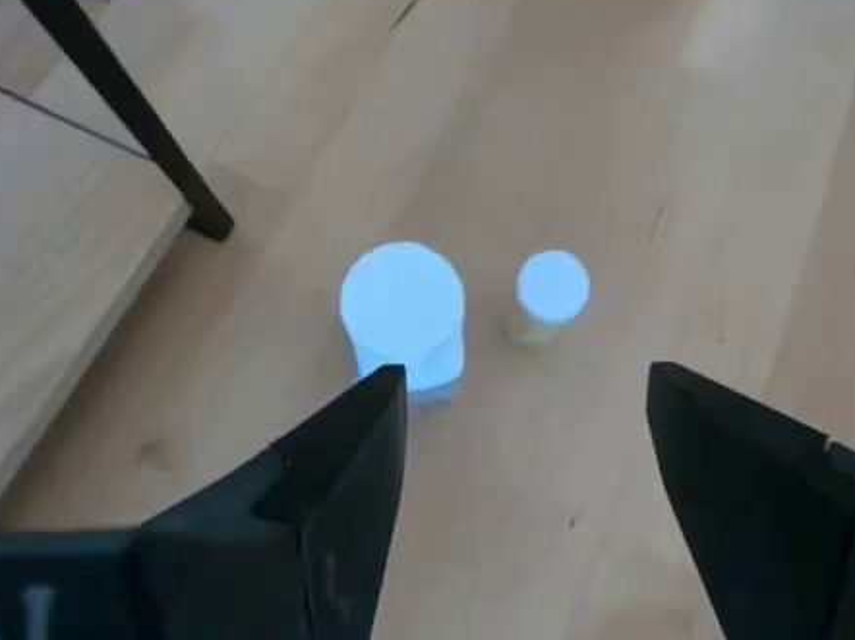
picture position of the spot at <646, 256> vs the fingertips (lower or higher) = higher
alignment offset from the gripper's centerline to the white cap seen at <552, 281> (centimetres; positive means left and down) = [-1.6, 2.2]
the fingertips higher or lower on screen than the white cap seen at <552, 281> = lower
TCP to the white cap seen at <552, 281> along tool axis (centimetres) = 11.8
